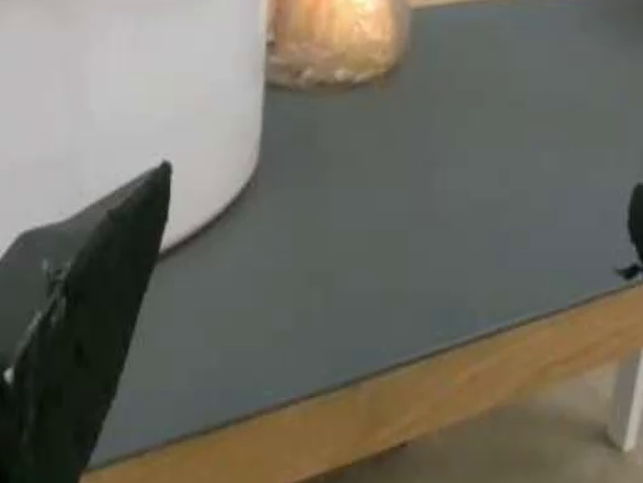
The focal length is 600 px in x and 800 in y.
what is distance of the bowl @ [6, 89] to the camera
[1] 27.5 centimeters
[2] 40.8 centimeters
[3] 18.6 centimeters
3
Depth to the spot at pixel [328, 47], please.
[1] 37.6 centimeters
[2] 72.2 centimeters
1
Which of these is closer to the viewer: the spot at pixel [289, 176] or the knotted bag @ [337, 20]?
[1] the spot at pixel [289, 176]
[2] the knotted bag @ [337, 20]
1
